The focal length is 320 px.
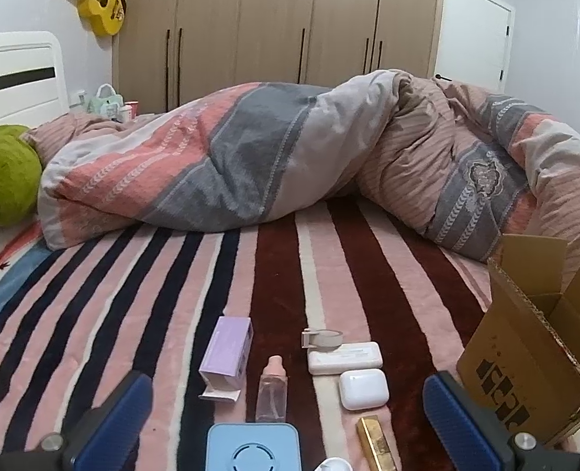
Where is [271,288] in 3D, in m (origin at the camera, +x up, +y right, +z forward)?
(-0.077, -0.027, 0.461)

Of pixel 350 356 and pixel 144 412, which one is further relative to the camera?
pixel 350 356

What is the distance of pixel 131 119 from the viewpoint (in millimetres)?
1530

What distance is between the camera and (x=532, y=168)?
442 millimetres

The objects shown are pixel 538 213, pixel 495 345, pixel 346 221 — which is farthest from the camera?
pixel 346 221

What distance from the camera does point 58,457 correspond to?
0.160 feet

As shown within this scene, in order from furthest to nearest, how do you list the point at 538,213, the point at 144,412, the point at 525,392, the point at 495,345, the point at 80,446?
the point at 538,213, the point at 495,345, the point at 525,392, the point at 144,412, the point at 80,446

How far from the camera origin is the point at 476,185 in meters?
0.551

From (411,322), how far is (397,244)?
23.0 centimetres

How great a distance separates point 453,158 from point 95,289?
28.07 inches

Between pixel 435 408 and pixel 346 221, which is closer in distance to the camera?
pixel 435 408

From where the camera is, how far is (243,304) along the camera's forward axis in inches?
16.72

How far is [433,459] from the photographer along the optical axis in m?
0.233

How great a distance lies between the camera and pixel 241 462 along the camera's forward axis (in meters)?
0.212

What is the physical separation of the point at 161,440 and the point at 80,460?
0.247 meters

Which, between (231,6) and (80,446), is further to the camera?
(231,6)

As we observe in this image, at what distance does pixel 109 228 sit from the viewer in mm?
563

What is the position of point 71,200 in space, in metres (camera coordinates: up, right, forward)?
(0.079, -0.401, 0.495)

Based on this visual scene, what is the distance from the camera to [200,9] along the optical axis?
5.346ft

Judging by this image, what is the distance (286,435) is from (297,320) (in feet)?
0.584

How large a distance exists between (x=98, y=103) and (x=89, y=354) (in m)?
1.807

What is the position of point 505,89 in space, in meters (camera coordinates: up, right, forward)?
(1.505, 2.069, 2.381)

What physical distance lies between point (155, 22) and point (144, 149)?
1690mm
